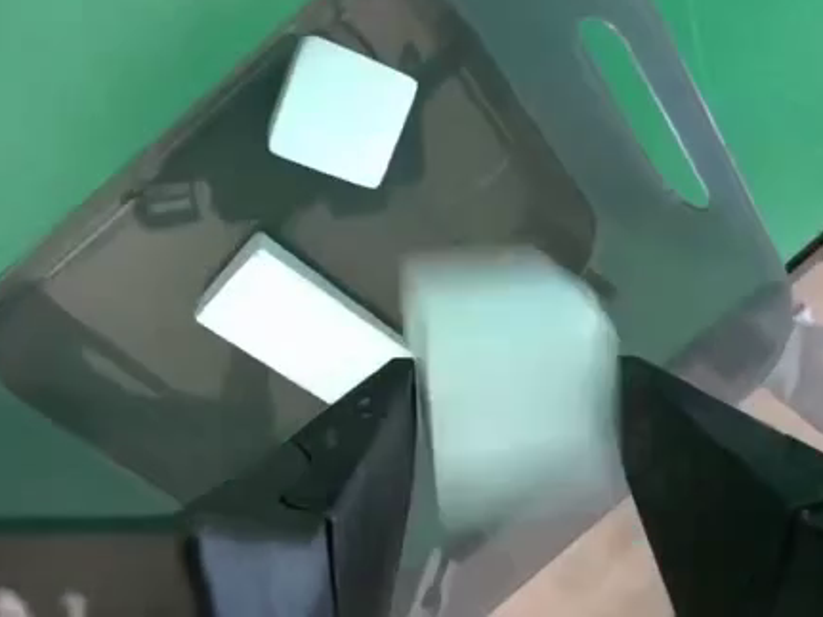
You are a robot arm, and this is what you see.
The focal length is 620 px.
1. Distance from the end of the fingers to the blurred mint green block at (510,388), please. Give it in mm. A rough figure will do.
17 mm
